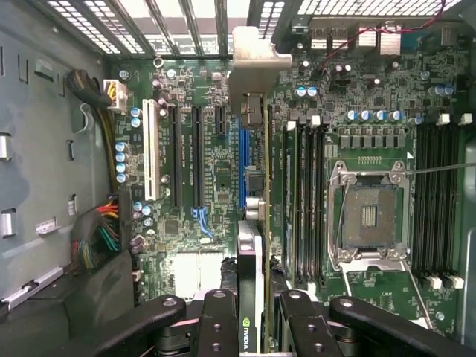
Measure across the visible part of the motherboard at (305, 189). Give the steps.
Physical span ≈ 31.3 cm
Edges: (121, 189), (460, 190)
Span in pixels = √((460 − 121)² + (190 − 189)²) = 339 px
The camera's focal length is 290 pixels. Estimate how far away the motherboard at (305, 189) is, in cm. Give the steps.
Distance = focal length × physical span / span in pixels = 290 × 31.3 / 339 = 26.8 cm
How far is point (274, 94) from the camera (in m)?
0.262
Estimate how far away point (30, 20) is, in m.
0.164
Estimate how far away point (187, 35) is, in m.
0.213
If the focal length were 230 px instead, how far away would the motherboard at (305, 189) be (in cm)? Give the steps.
Distance = focal length × physical span / span in pixels = 230 × 31.3 / 339 = 21.2 cm
